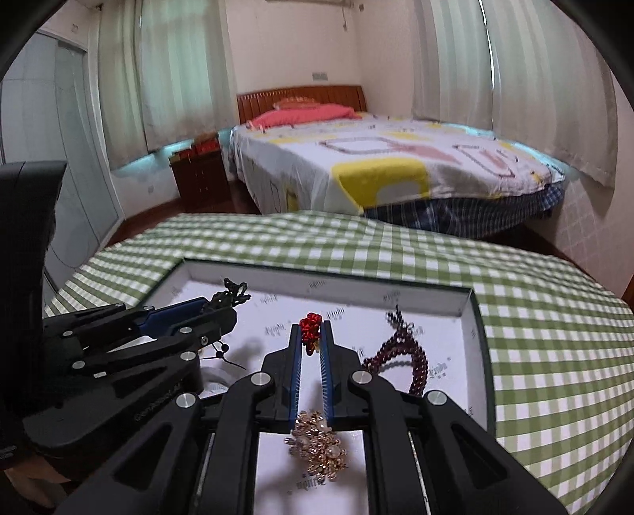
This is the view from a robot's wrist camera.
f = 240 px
**How far does the point at [348, 389] lie from the point of view of this shot? [cm] Roughly is fine. Just the number.**
7

**Length of the straight line joining the point at [348, 389] and the point at [211, 121]? [cm] Roughly is fine. Just the number.**
243

**Nearer to camera: the point at [310, 338], or the point at [211, 121]?**
point at [310, 338]

**Which lies at the greater depth: the point at [211, 92] or the point at [412, 386]?**
point at [211, 92]

